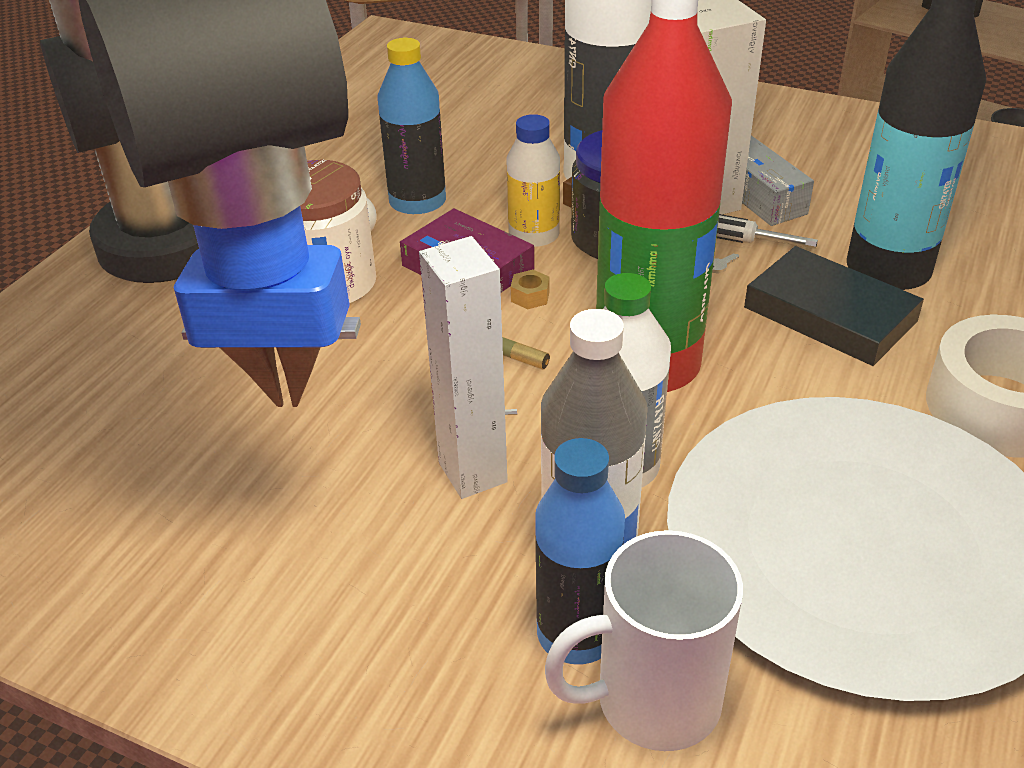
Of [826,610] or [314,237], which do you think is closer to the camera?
[826,610]

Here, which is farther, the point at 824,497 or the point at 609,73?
the point at 609,73

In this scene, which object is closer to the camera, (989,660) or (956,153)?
(989,660)

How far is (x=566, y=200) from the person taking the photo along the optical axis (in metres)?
1.087

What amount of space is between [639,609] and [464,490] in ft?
0.584

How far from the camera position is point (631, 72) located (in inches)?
28.86

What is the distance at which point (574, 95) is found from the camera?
105.7cm

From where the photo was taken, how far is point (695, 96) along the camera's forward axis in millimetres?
724

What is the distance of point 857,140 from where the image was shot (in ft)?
3.863

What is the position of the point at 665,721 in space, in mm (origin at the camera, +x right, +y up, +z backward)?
(87, -191, -623)

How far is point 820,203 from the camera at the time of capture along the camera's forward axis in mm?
1085

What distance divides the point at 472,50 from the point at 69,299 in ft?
2.015

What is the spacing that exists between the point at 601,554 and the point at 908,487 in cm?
28.8

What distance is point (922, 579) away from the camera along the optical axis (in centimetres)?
72.8

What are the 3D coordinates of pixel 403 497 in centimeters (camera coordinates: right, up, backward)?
(-7.9, -8.2, -80.0)

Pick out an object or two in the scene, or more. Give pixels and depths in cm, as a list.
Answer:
- plate (865,545): 75.1 cm
- box (834,304): 92.0 cm

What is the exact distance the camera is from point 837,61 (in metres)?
2.899

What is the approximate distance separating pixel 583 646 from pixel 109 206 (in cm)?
65.2
